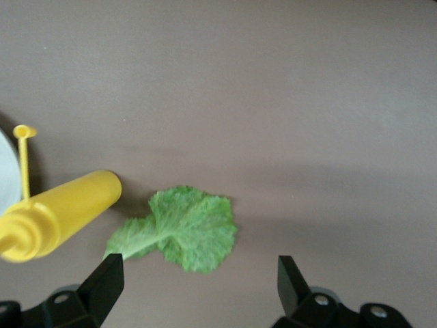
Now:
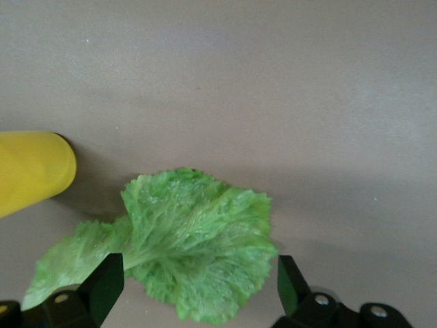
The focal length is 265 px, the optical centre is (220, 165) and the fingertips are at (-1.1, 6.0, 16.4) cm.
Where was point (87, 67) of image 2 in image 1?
[124, 133]
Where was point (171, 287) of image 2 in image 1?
[179, 253]
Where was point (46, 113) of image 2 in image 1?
[103, 159]
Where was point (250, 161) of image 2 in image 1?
[219, 179]
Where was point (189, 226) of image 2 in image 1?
[186, 217]
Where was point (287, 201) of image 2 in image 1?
[241, 200]
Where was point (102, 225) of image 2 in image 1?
[139, 219]
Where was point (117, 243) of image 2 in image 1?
[148, 229]
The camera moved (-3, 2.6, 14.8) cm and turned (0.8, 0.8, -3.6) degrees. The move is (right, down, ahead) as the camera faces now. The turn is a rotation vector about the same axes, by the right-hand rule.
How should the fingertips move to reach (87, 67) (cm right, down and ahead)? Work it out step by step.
In image 1: (124, 133)
Lens distortion: small
Without the rotation = (124, 133) rotated by (-0.8, -0.8, 3.6) degrees = (122, 130)
Shift in y = 130 − 67 = 63 px
Pixels from centre = 130 − 165 = -35 px
Depth = (focal length × move down − pixels from centre × move ahead) / shift = (265 × 2.6 − (-35) × 14.8) / 63 = (689 − (-518)) / 63 = 1207 / 63 = 19.2 cm
Right of the camera = (x − centre x) × depth / focal length = (87 − 220) × 19.2 / 265 = -9.6 cm
Down from the camera = (y − centre y) × depth / focal length = (67 − 165) × 19.2 / 265 = -7.1 cm
From the fingertips = (right, down, depth) − fingertips = (-9.6, -7.1, 19.2) − (-1.1, 6.0, 16.4) = (-8.5, -13.1, 2.8) cm
Between the fingers? no
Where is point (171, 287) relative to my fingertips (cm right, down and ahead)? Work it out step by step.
In image 1: (179, 253)
Lens distortion: small
Without the rotation = (179, 253) rotated by (-0.8, -0.8, 3.6) degrees = (169, 254)
Shift in y = 254 − 287 = -33 px
Pixels from centre = 254 − 165 = 89 px
Depth = (focal length × move down − pixels from centre × move ahead) / shift = (265 × 2.6 − 89 × 14.8) / (-33) = (689 − 1317.2) / (-33) = -628.2 / (-33) = 19.0 cm
Right of the camera = (x − centre x) × depth / focal length = (171 − 220) × 19.0 / 265 = -3.5 cm
Down from the camera = (y − centre y) × depth / focal length = (287 − 165) × 19.0 / 265 = 8.7 cm
From the fingertips = (right, down, depth) − fingertips = (-3.5, 8.7, 19.0) − (-1.1, 6.0, 16.4) = (-2.4, 2.7, 2.6) cm
Between the fingers? no
